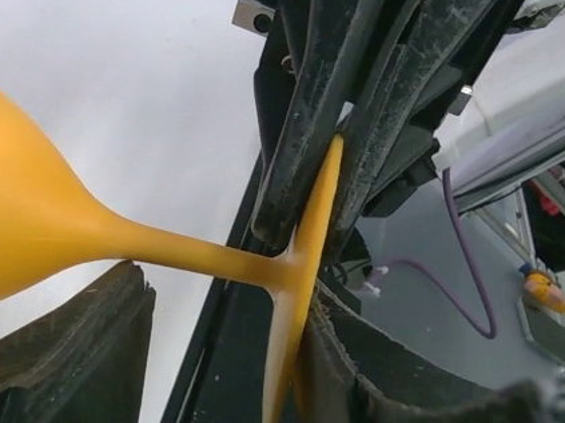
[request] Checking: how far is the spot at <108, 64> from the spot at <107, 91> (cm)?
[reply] 3.3
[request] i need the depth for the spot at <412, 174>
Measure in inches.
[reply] 18.5
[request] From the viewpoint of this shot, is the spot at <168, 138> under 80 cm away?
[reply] yes
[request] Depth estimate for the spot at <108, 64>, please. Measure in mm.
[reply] 495
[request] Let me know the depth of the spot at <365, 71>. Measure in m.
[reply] 0.136
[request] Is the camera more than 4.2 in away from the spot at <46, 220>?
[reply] yes
